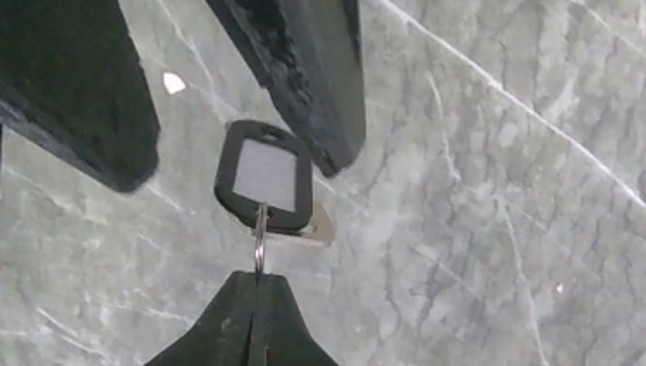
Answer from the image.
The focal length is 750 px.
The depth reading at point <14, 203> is 33.9 cm.
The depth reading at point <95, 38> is 10.6 cm.
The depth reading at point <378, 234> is 31.9 cm.
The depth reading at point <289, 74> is 8.9 cm.
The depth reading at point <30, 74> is 9.1 cm.
